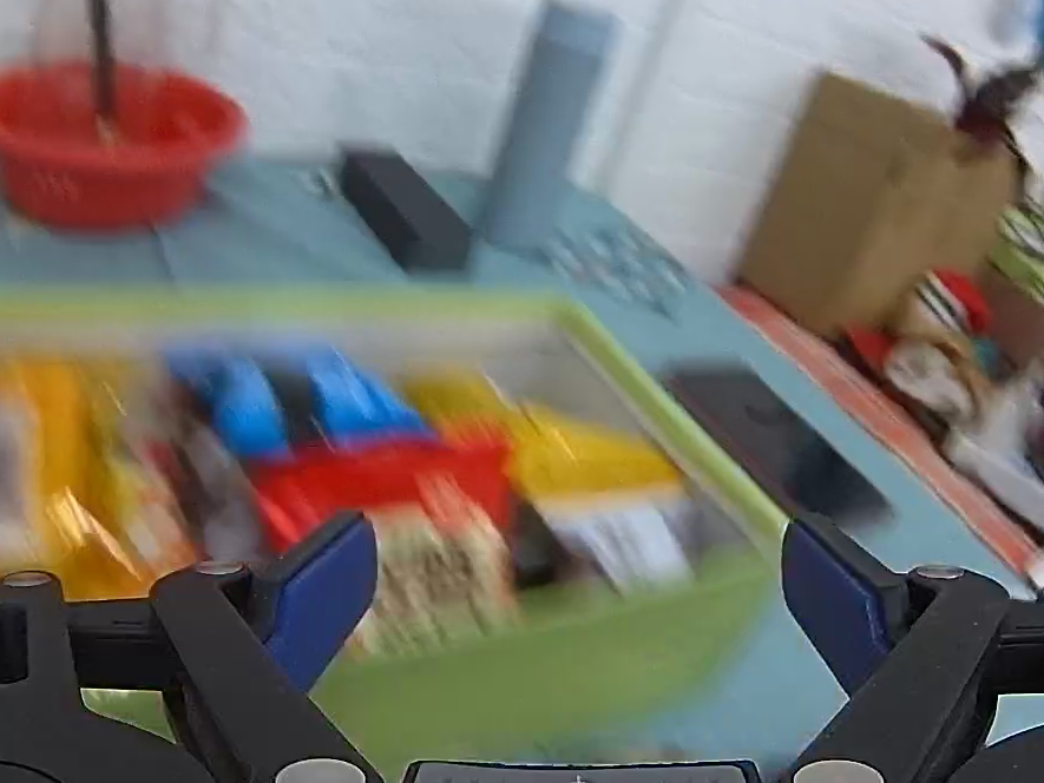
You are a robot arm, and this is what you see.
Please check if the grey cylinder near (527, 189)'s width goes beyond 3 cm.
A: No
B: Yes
B
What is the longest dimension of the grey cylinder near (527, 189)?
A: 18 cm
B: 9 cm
A
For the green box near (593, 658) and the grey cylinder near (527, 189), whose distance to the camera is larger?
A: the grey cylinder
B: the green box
A
